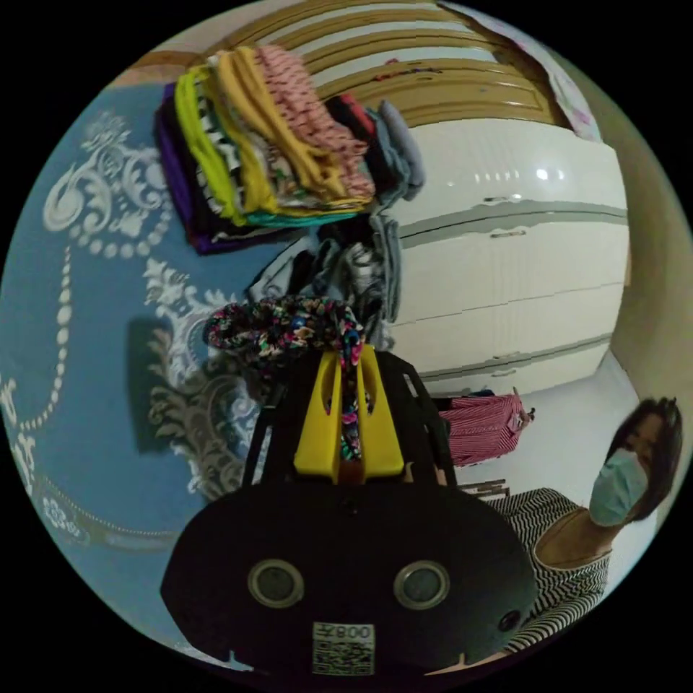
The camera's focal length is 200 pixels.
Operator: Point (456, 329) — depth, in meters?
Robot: 1.807 meters
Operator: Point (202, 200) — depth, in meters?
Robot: 0.235 meters
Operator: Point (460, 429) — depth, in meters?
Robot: 1.906 meters
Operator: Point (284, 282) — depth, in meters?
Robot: 0.440 meters
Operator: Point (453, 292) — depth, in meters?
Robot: 1.555 meters
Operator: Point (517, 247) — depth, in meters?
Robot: 1.121 meters
